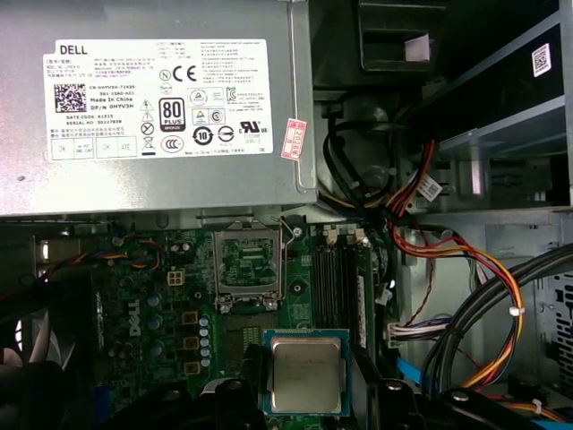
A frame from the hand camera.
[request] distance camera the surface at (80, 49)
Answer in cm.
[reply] 12.2
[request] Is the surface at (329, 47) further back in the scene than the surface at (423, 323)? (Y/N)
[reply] N
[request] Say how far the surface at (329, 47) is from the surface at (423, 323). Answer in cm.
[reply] 18.8
